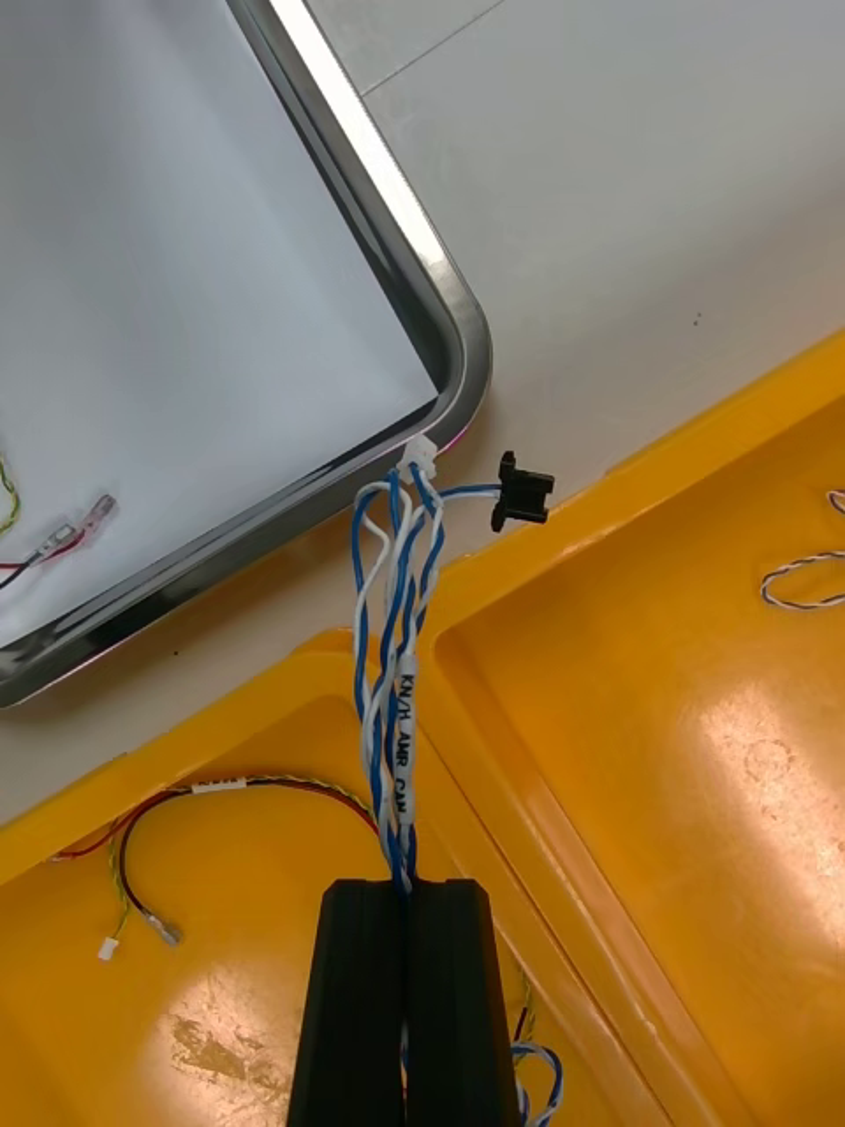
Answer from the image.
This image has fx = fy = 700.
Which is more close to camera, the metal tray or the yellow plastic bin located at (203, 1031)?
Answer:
The metal tray.
